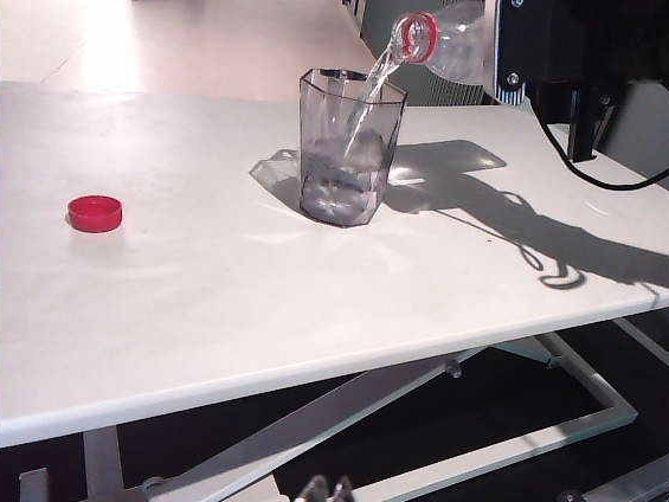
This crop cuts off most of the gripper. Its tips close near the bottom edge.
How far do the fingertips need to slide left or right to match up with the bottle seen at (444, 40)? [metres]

Right 0.051 m

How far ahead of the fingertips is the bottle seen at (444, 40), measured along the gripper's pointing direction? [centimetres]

Around 36.5 cm

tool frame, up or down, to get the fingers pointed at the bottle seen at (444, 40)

Up

